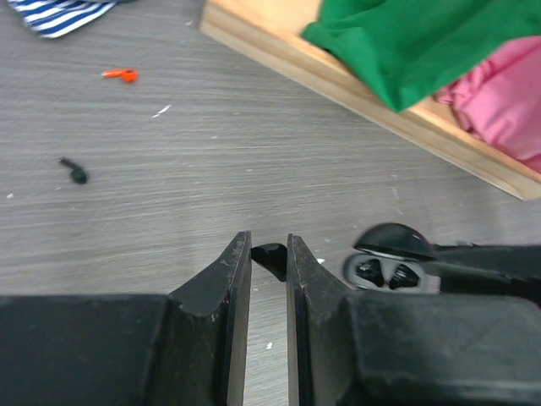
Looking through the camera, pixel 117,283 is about 298 millimetres away.
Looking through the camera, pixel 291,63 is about 401 millimetres away.
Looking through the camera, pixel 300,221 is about 383 millimetres away.
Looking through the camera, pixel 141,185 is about 327 millimetres away.
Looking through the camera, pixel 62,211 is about 296 millimetres away.
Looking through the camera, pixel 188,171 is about 348 millimetres away.
